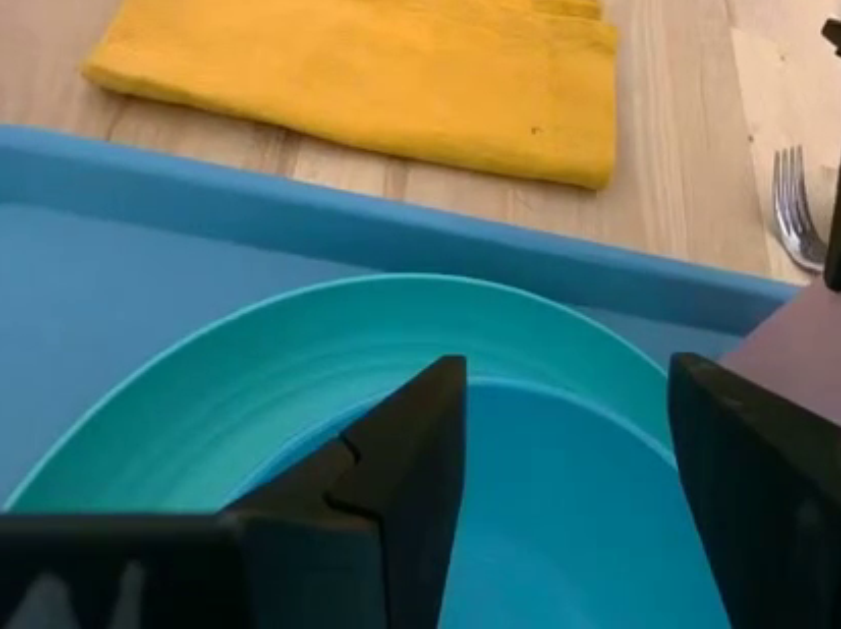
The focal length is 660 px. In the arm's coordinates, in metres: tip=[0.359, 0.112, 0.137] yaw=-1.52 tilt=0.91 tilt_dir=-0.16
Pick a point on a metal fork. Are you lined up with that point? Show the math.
Metal fork: at (795, 208)
Where the gripper would land if lowered vertically: (426, 519)
Gap right in the picture ~ 0.189 m
Gap up in the picture ~ 0.165 m
Picture right, in the arm's axes = (cos(yaw), sin(yaw)) = (cos(-1.52), sin(-1.52)) = (0.051, -0.999)
Picture up, in the arm's axes = (-sin(yaw), cos(yaw)) = (0.999, 0.051)
Move = gap right * picture right + gap up * picture up = 0.189 * (0.051, -0.999) + 0.165 * (0.999, 0.051) = (0.174, -0.180) m
Target = tip + move = (0.359, 0.112) + (0.174, -0.180) = (0.533, -0.068) m
Distance to move = sqrt(0.174**2 + (-0.180)**2) = 0.250 m
Lined up (within 0.02 m)? 0.250 >= 0.02, so no
